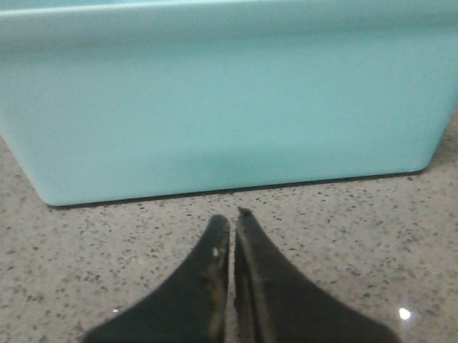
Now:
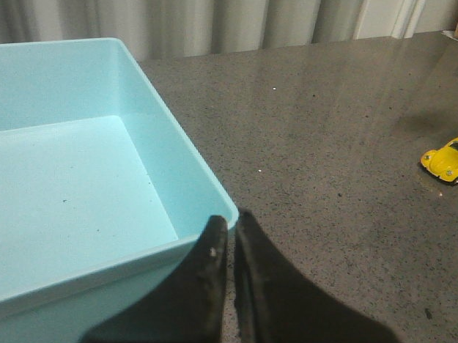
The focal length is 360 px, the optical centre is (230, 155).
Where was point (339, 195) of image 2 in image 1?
out of view
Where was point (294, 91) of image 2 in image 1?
out of view
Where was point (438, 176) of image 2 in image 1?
out of view
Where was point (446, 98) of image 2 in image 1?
out of view
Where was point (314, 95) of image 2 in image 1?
out of view
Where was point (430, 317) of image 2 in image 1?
out of view
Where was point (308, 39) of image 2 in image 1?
out of view
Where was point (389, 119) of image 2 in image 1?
out of view
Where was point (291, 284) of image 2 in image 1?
on the gripper
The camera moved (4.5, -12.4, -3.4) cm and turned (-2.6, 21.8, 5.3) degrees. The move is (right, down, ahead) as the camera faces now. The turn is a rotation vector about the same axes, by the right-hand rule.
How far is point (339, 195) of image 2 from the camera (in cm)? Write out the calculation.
Same point in image 1: out of view, so can't triangulate
Depth by eye ≈ 40.5 cm
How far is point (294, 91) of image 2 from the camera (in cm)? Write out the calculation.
Same point in image 1: out of view, so can't triangulate
Depth by eye ≈ 61.1 cm
